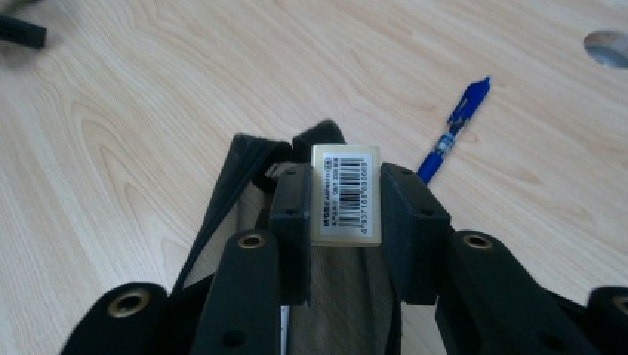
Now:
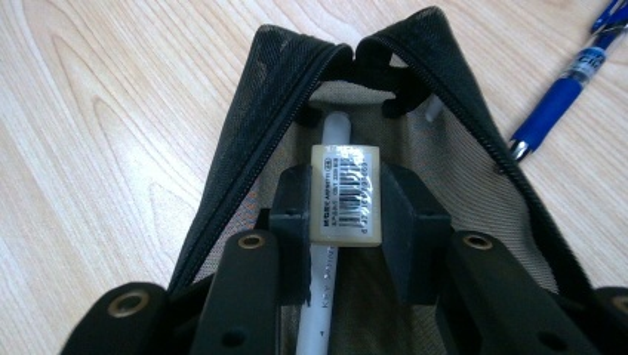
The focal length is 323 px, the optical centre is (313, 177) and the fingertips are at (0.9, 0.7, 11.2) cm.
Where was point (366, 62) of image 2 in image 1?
[301, 150]
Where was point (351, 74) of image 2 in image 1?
[294, 157]
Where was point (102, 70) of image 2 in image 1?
[134, 166]
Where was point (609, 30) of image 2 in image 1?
[456, 123]
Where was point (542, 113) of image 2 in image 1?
[419, 173]
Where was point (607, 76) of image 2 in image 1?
[462, 150]
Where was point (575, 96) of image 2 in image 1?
[440, 163]
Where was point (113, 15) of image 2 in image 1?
[142, 131]
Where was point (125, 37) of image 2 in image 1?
[149, 145]
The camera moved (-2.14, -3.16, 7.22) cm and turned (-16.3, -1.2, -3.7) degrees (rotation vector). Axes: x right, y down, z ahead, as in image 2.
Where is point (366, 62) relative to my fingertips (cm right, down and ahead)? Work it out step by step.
In image 1: (301, 150)
Lens distortion: small
With the camera's turn undone = (301, 150) rotated by (16.3, 1.2, 3.7) degrees = (312, 52)
Parallax in x = 312 - 366 = -54 px
Pixels from centre = 312 - 313 = -1 px
Depth = (focal length · move right - pixels from centre · move ahead) / parallax = (323 · (-2.14) - (-1) · 7.22) / (-54) = (-691.22 - (-7.22)) / (-54) = -684 / (-54) = 12.7 cm
Right of the camera = (x - centre x) · depth / focal length = (366 - 313) · 12.7 / 323 = 2.1 cm
Down from the camera = (y - centre y) · depth / focal length = (62 - 177) · 12.7 / 323 = -4.5 cm
Offset = (right, down, depth) - fingertips = (2.1, -4.5, 12.7) - (0.9, 0.7, 11.2) = (1.2, -5.2, 1.5) cm
Between the fingers? no
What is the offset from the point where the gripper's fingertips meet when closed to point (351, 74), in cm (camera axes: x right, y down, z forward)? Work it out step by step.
In image 1: (294, 157)
Lens distortion: small
With the camera's turn undone = (294, 157) rotated by (16.3, 1.2, 3.7) degrees = (304, 59)
Parallax in x = 304 - 351 = -47 px
Pixels from centre = 304 - 313 = -9 px
Depth = (focal length · move right - pixels from centre · move ahead) / parallax = (323 · (-2.14) - (-9) · 7.22) / (-47) = (-691.22 - (-64.98)) / (-47) = -626.24 / (-47) = 13.3 cm
Right of the camera = (x - centre x) · depth / focal length = (351 - 313) · 13.3 / 323 = 1.6 cm
Down from the camera = (y - centre y) · depth / focal length = (74 - 177) · 13.3 / 323 = -4.2 cm
Offset = (right, down, depth) - fingertips = (1.6, -4.2, 13.3) - (0.9, 0.7, 11.2) = (0.7, -4.9, 2.1) cm
Between the fingers? no
